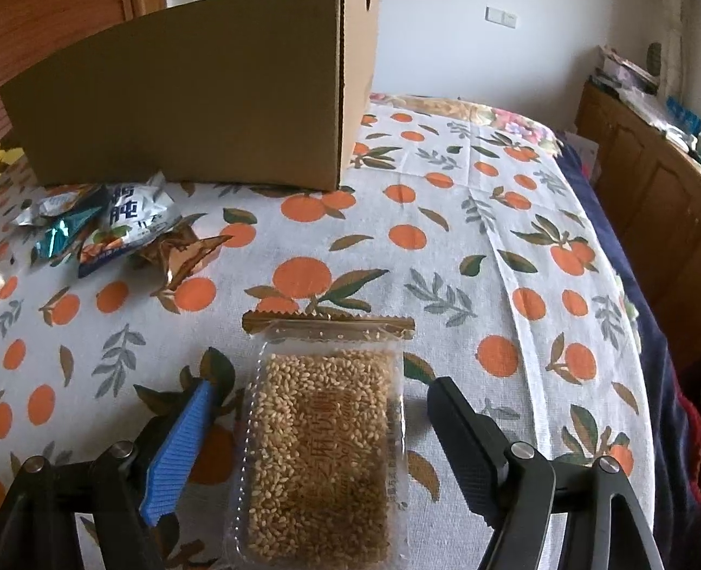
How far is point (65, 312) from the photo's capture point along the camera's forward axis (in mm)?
129

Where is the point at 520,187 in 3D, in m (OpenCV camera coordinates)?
(0.132, -0.074, 0.225)

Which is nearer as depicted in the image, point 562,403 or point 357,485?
point 357,485

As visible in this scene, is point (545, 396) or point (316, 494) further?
point (545, 396)

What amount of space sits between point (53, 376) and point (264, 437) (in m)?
0.12

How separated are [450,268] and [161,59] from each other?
194mm

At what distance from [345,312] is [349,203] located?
0.256 ft

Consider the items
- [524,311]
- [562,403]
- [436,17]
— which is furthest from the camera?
[436,17]

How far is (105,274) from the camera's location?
0.15 m

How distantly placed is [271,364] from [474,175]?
202 mm

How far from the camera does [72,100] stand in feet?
0.47

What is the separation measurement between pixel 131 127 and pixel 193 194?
0.217ft

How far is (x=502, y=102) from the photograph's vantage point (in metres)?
1.60

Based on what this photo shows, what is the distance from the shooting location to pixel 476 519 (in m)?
0.09

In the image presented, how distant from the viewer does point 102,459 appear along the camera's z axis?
0.06 metres

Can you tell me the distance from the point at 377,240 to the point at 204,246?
0.285 ft

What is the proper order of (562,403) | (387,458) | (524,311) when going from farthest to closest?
(524,311) → (562,403) → (387,458)

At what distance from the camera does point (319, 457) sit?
0.276 ft

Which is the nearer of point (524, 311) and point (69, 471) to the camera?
point (69, 471)

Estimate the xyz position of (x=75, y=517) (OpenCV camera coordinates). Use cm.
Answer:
(-10.2, 8.8, 6.9)

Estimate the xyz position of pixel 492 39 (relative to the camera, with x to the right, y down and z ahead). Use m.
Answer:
(0.806, -1.326, 1.328)

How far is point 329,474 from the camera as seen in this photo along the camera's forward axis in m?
0.08

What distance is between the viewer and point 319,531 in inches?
2.76
